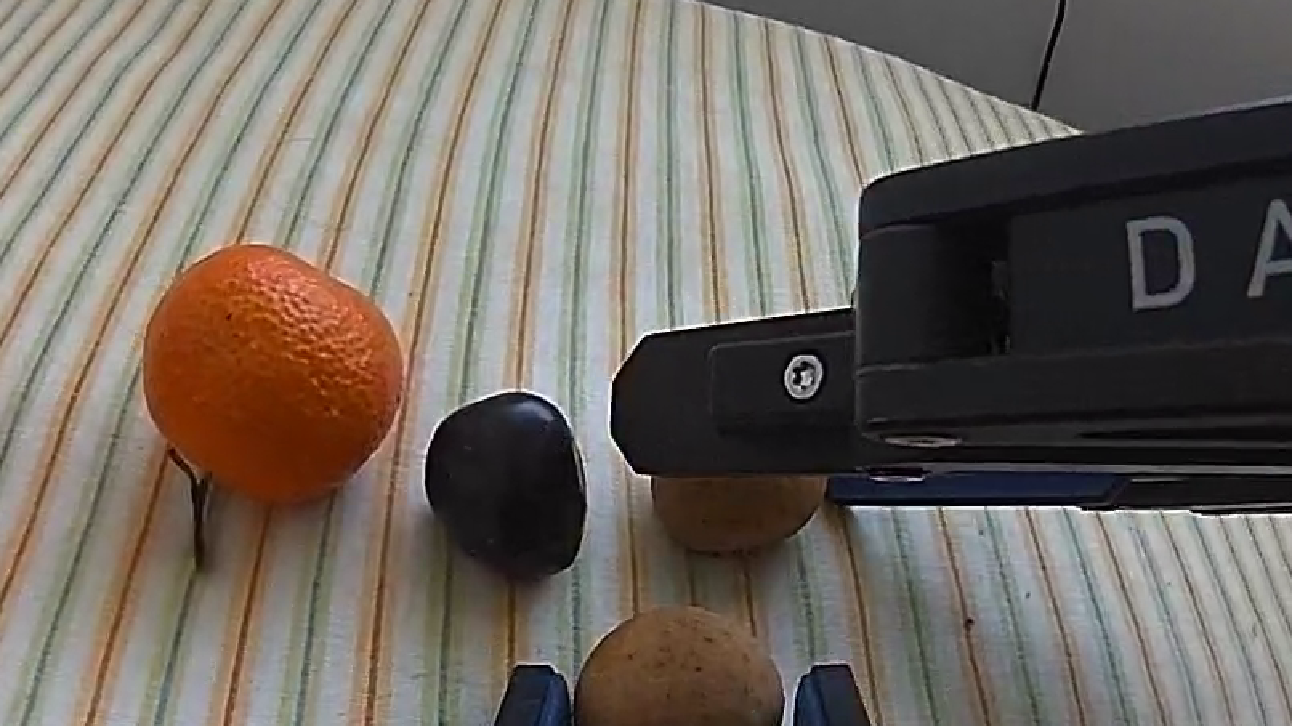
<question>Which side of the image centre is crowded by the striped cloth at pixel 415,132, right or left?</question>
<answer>Left</answer>
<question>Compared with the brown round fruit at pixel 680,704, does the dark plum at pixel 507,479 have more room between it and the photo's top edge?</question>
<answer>No</answer>
